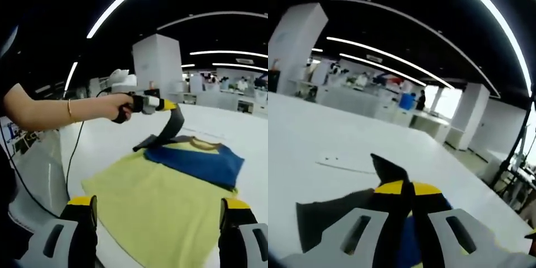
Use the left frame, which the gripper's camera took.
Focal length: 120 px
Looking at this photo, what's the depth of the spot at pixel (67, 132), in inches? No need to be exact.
Approx. 39 inches
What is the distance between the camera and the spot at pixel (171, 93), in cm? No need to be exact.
Approx. 287 centimetres
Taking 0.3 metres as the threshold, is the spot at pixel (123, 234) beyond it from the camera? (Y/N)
N
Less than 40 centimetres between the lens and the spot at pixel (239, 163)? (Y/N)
Y
